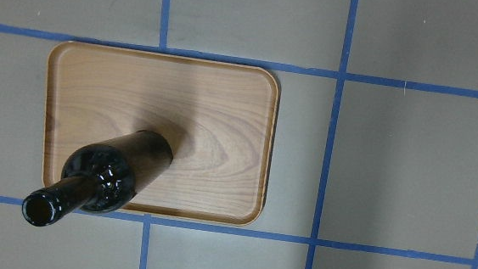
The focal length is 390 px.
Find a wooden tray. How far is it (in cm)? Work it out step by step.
Pixel: (214, 109)
Edge pixels: (45, 117), (270, 150)
Size in the image = sqrt((270 - 45)**2 + (150 - 117)**2) = 227 px
Actual size ~ 31.3 cm
Depth = focal length * actual size / size in the image = 390 * 31.3 / 227 = 53.8 cm
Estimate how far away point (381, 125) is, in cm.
54.0
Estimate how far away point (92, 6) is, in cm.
51.4
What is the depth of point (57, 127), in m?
0.541
